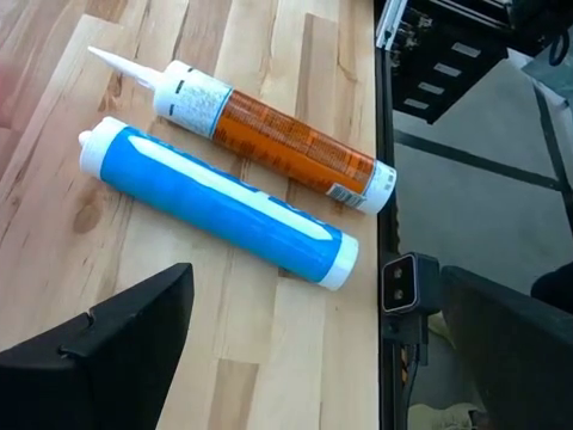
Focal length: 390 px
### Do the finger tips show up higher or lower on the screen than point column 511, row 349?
higher

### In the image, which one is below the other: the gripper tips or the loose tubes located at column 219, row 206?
the gripper tips

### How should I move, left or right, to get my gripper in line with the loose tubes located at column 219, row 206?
left

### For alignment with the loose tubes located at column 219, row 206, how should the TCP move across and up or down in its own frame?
left 6.4 cm, down 3.5 cm

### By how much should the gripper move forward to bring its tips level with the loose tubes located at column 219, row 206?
about 18.0 cm

